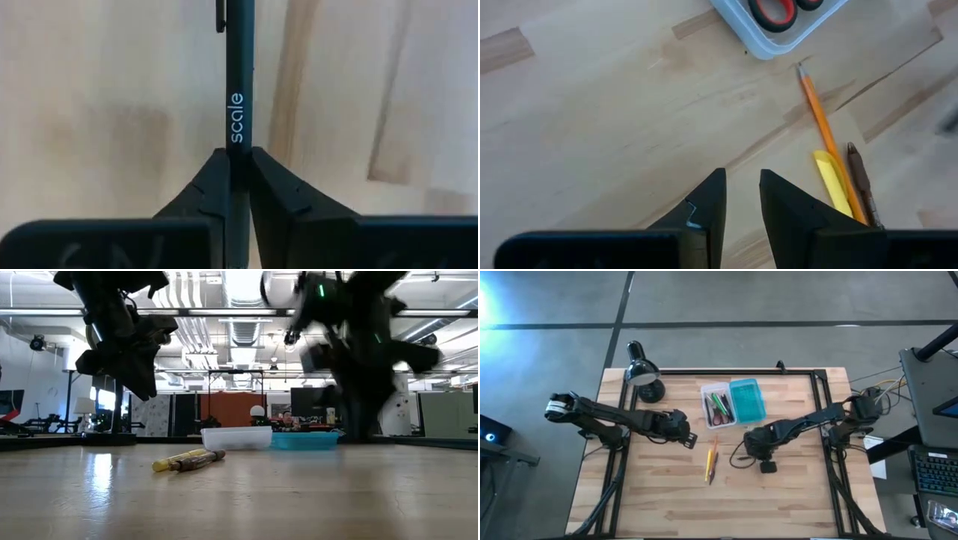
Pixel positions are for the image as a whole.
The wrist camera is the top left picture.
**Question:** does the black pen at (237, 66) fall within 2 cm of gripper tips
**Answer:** No

